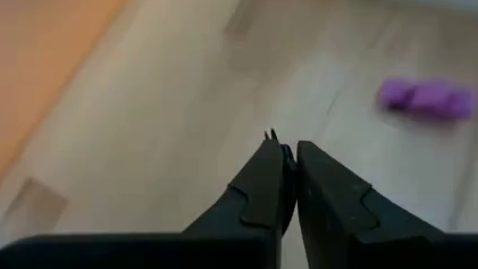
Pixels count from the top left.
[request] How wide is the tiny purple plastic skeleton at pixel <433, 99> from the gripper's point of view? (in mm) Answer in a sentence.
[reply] The width of the tiny purple plastic skeleton at pixel <433, 99> is 14 millimeters.
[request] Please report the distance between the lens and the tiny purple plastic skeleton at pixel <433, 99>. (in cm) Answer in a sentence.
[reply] Measured from the camera, the tiny purple plastic skeleton at pixel <433, 99> is 13.9 centimeters away.
